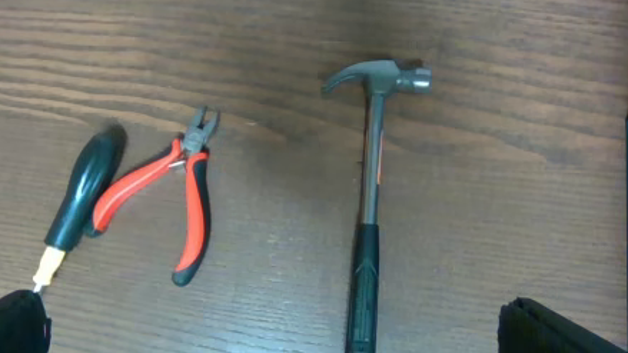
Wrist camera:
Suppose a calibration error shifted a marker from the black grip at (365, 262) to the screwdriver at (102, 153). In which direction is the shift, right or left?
Left.

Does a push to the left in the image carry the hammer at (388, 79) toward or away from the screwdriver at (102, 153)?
Toward.

